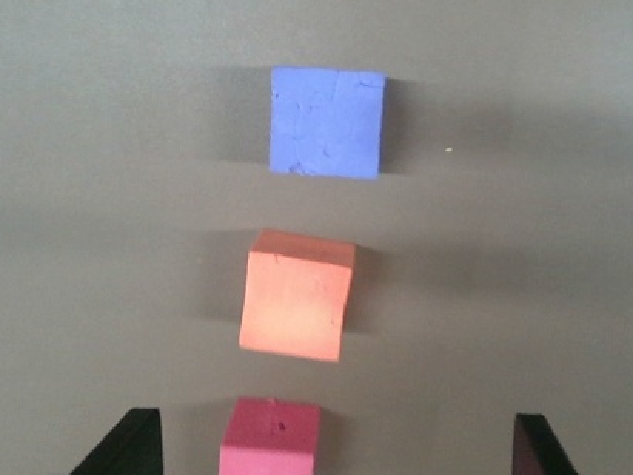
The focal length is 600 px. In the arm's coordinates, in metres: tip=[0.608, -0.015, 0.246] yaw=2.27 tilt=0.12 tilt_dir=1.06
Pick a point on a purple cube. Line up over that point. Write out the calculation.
Purple cube: at (327, 122)
Where the gripper would land: (344, 256)
Gap right in the picture ≈ -0.007 m
Gap up in the picture ≈ 0.082 m
Picture right, in the arm's axes = (cos(yaw), sin(yaw)) = (cos(2.27), sin(2.27)) = (-0.644, 0.765)
Picture up, in the arm's axes = (-sin(yaw), cos(yaw)) = (-0.765, -0.644)
Move = gap right × picture right + gap up × picture up = -0.007 × (-0.644, 0.765) + 0.082 × (-0.765, -0.644) = (-0.058, -0.058) m
New position = tip + move = (0.608, -0.015) + (-0.058, -0.058) = (0.550, -0.073) m
Distance to move = √((-0.058)² + (-0.058)²) = 0.082 m
Lined up to begin with (within 0.02 m)? 0.082 ≥ 0.02, so no
